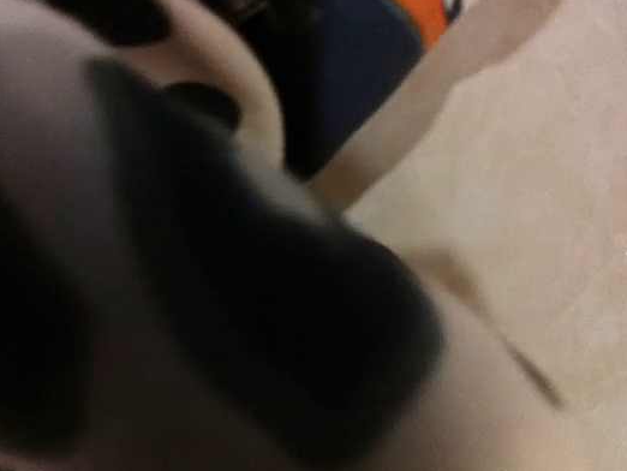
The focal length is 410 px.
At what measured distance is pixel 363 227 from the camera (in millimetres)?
101

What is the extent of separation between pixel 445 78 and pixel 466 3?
0.03 metres

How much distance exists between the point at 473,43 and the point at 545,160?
3.9 centimetres

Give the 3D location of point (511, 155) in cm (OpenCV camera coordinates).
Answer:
(5.3, -2.1, 10.0)

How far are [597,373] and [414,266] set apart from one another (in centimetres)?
6.4

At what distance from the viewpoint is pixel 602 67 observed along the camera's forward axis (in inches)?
3.93

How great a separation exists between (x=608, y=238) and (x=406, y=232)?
0.06m

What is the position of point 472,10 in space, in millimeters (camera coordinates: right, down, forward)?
(49, -66, 104)

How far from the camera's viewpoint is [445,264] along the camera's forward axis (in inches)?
3.88

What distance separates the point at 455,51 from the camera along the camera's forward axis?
0.337 ft

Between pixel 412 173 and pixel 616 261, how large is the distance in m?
0.07

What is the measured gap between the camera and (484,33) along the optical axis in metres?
0.10

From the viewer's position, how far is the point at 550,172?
9.9 cm

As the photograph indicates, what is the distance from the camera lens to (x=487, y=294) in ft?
0.32

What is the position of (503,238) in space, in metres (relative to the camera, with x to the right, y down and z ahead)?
(0.049, 0.001, 0.098)

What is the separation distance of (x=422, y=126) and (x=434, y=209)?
2.2 centimetres

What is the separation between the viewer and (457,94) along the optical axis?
0.334ft

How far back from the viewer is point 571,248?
0.10 meters
